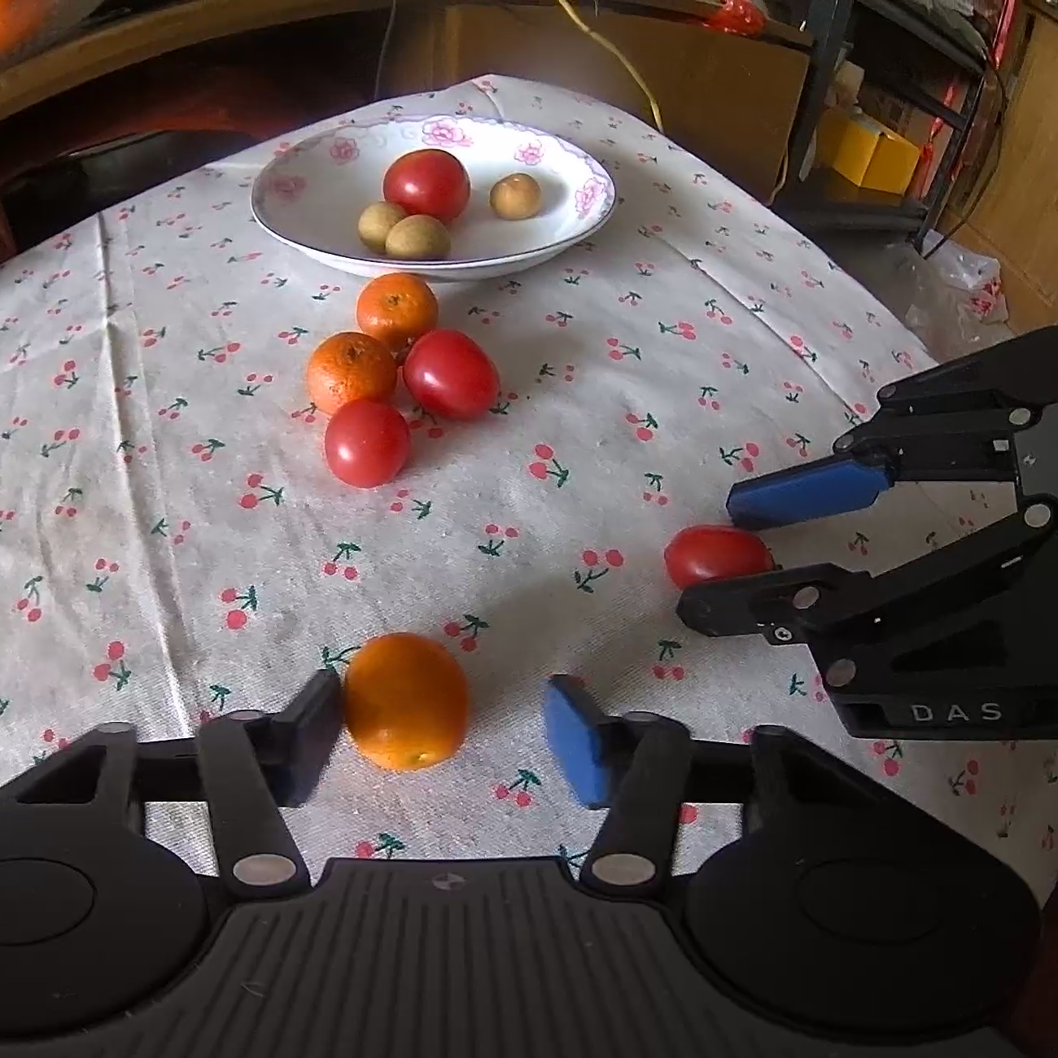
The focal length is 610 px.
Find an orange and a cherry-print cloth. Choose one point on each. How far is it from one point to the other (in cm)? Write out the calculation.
Orange: at (404, 699), depth ≈ 13.5 cm
Cherry-print cloth: at (43, 456), depth ≈ 21.0 cm
Gap across the image ≈ 17.3 cm
Depth gap = 21.0 - 13.5 = 7.5 cm
Straight-line distance = sqrt(gap across the image^2 + depth gap^2) = sqrt(17.3^2 + 7.5^2) = 18.9 cm
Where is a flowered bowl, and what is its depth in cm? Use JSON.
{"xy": [302, 175], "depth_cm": 28.5}
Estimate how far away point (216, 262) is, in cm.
27.8
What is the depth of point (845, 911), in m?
0.046
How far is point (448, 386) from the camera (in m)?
0.204
